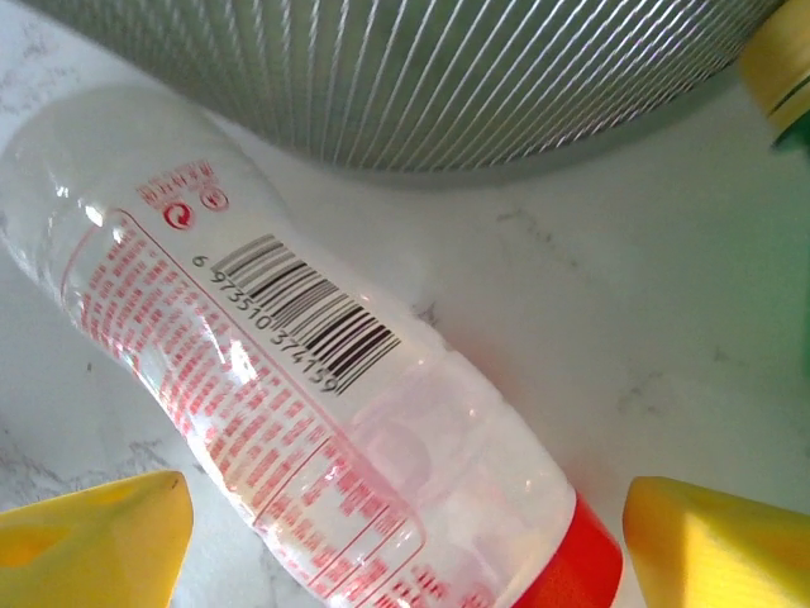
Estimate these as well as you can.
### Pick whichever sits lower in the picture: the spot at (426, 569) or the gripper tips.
the spot at (426, 569)

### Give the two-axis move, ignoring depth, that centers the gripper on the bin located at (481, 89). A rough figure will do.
1 centimeter to the right and 7 centimeters up

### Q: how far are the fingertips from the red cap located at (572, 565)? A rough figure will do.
3 centimeters

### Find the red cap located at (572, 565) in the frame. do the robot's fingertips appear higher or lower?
higher

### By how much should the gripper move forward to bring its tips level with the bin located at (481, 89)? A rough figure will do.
2 centimeters

